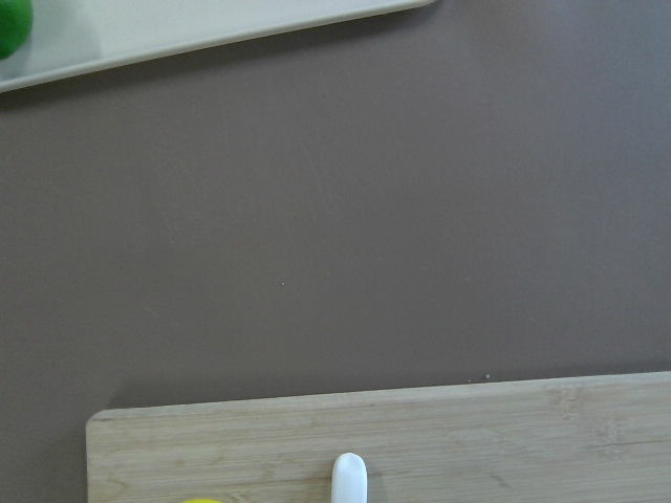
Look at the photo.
Input: How much is the distance from pixel <345, 78> to pixel <631, 347> in mm? Digits only.
Output: 227
Input: what depth is pixel <345, 78> at
[mm] Digits only.
Output: 280
Input: Is it more than 630 mm from the camera to pixel <546, 189>? Write 1 for yes and 0 for no.
Output: 0
